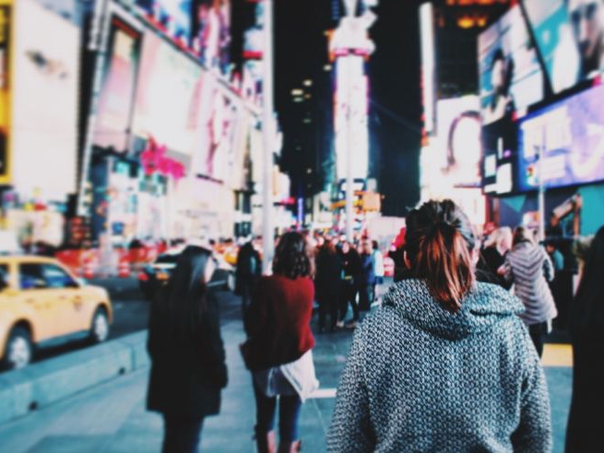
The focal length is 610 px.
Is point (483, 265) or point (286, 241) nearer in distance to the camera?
point (483, 265)

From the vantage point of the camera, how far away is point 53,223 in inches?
1218

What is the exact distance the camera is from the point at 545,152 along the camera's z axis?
3850 cm

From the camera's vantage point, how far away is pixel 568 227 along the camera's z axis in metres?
35.0

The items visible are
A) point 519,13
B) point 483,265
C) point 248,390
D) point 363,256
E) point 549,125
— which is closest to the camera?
point 483,265

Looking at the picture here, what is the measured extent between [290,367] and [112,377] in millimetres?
4832

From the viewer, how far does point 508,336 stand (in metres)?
1.90

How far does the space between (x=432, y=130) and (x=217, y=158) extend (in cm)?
2546

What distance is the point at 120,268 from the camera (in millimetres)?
32188

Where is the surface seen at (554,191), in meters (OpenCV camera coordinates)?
(16.19, -2.25, 38.48)

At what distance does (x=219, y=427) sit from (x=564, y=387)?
4077mm

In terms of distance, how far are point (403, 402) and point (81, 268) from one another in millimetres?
30739

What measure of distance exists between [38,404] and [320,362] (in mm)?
3912

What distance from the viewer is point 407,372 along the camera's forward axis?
1877mm

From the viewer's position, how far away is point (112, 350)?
8790 mm

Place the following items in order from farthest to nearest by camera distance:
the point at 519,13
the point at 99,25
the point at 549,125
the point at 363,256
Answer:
1. the point at 519,13
2. the point at 549,125
3. the point at 99,25
4. the point at 363,256

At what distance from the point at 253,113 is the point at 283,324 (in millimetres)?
67356

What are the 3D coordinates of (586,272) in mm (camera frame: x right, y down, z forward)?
(1545, 251, 3259)

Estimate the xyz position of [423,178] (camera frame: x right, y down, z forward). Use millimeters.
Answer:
(14412, -5674, 71592)

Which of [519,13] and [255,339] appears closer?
[255,339]

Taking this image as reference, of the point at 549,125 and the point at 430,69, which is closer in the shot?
the point at 549,125

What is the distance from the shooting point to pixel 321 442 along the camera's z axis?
563cm

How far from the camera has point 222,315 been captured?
1522 centimetres
